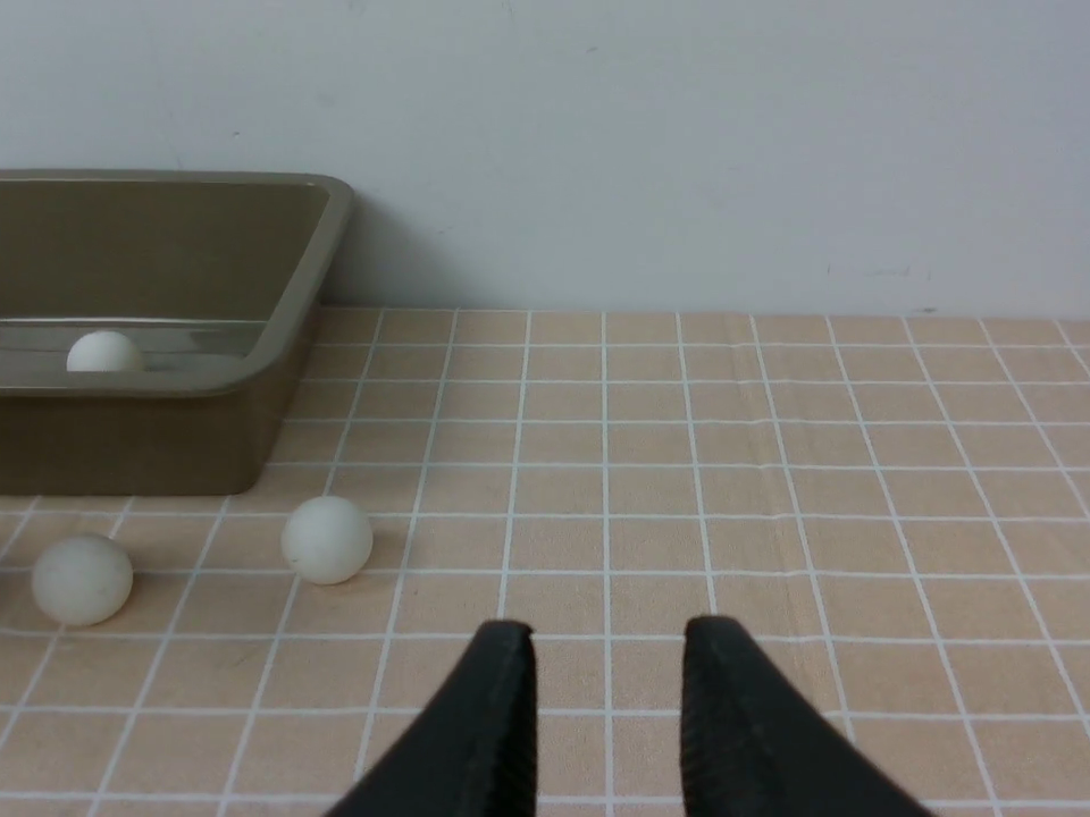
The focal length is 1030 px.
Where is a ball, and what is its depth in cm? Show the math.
Position in the image: (325, 531)
Opposite edges: (282, 540), (371, 540)
Size in the image = 371 - 282 = 89 px
Physical size: about 3.9 cm
Depth = focal length * physical size / size in the image = 1030 * 3.9 / 89 = 45.1 cm
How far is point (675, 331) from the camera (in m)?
0.662
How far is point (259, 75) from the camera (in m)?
0.602
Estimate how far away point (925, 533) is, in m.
0.510
